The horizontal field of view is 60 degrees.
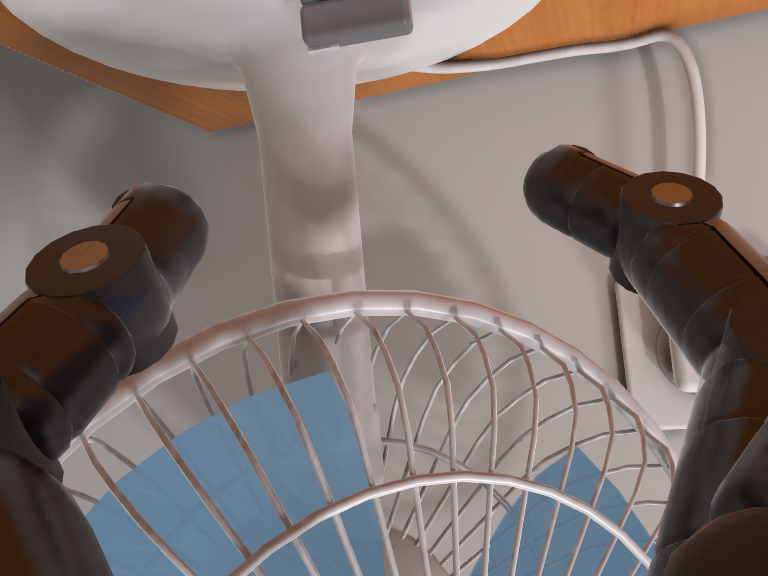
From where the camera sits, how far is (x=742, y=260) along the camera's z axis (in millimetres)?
97

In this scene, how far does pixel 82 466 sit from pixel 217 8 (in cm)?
40.8

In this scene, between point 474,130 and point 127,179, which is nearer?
point 474,130

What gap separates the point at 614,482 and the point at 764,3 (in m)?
0.263

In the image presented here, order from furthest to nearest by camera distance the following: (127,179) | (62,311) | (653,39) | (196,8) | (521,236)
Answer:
1. (127,179)
2. (521,236)
3. (653,39)
4. (196,8)
5. (62,311)

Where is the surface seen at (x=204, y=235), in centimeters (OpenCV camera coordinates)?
(-3.5, -1.0, 13.0)

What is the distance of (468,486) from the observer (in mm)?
408

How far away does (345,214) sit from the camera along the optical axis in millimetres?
232

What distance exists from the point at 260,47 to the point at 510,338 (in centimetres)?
12.8

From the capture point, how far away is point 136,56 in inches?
10.59

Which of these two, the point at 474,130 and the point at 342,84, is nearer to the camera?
the point at 342,84

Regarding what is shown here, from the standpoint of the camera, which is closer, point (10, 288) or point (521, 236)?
point (521, 236)

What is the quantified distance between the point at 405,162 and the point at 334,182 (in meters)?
0.204

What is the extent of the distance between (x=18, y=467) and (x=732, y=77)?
1.285 feet

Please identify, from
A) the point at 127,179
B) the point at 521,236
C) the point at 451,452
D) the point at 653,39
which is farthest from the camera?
the point at 127,179

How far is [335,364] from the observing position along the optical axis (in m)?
0.175

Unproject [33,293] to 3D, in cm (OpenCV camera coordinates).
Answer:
(-5.5, 0.1, 10.5)

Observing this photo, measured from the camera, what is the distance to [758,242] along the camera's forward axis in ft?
1.175

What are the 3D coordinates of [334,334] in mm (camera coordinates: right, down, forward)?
(-17, 16, 225)

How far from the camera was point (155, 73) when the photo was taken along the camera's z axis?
29.8 centimetres

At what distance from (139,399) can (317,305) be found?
55 millimetres

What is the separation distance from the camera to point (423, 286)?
1.381 feet

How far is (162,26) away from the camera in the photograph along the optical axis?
231mm
